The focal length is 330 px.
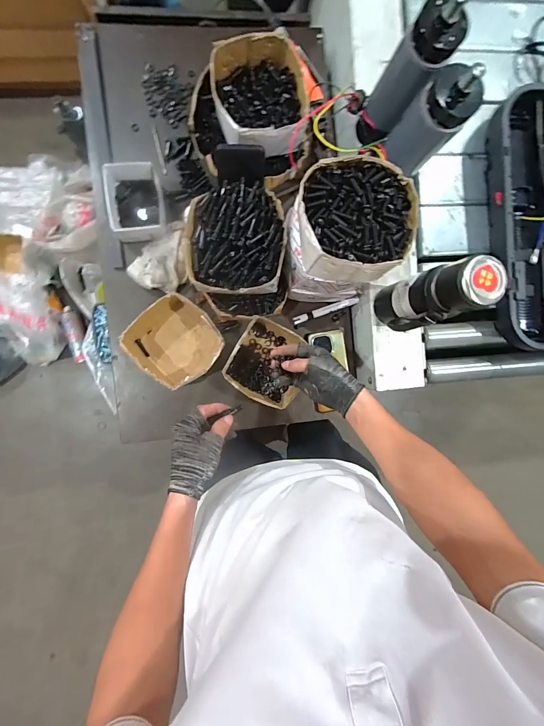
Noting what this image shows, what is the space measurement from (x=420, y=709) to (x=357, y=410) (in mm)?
326

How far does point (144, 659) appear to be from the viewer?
33.8 cm

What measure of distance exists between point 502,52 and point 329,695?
102.3 cm

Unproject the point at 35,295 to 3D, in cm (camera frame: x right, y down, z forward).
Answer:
(-75.6, -21.6, 105.7)

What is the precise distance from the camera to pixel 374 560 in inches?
11.48

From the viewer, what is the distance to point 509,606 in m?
0.267

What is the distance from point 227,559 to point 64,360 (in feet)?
3.750

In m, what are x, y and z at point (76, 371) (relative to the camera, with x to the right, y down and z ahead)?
(-0.749, 0.031, 1.270)

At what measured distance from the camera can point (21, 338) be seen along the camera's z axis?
1129 millimetres

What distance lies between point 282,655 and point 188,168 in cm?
73.4

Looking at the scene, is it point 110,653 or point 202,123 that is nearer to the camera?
point 110,653

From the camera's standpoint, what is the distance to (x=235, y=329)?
0.670 metres

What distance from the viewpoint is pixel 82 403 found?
51.01 inches

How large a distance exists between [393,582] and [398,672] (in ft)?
0.206

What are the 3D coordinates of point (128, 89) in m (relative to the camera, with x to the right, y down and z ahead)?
(-0.278, -0.529, 0.641)

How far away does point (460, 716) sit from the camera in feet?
0.607

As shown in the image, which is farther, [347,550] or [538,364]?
[538,364]

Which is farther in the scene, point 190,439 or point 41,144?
point 41,144

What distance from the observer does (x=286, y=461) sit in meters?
0.585

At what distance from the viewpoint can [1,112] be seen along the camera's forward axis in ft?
4.214

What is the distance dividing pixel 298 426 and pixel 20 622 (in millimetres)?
1291

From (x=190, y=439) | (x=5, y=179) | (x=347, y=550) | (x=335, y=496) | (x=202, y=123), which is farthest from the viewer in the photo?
(x=5, y=179)

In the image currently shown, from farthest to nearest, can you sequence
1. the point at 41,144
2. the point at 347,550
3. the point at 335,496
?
the point at 41,144 → the point at 335,496 → the point at 347,550
